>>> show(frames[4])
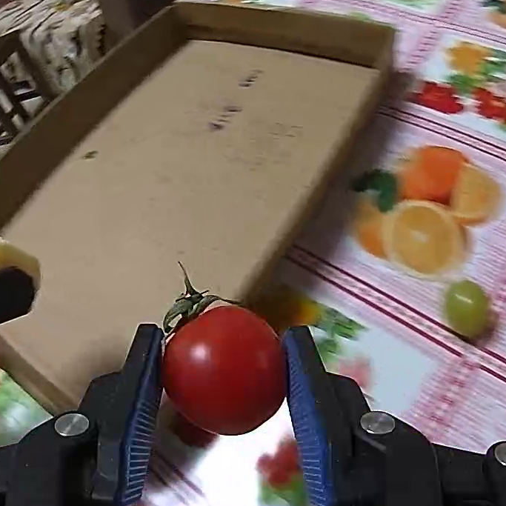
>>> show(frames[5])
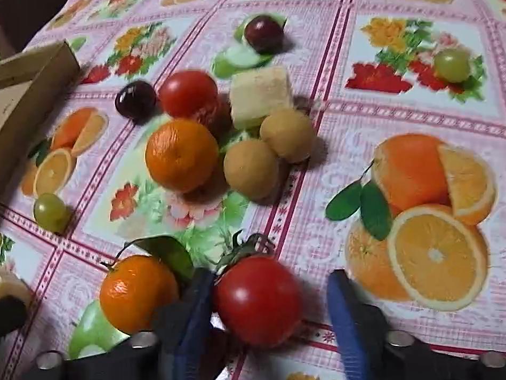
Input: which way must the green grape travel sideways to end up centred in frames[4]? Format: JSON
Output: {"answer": "left"}
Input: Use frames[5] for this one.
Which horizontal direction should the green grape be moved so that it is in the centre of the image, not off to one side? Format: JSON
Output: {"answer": "right"}
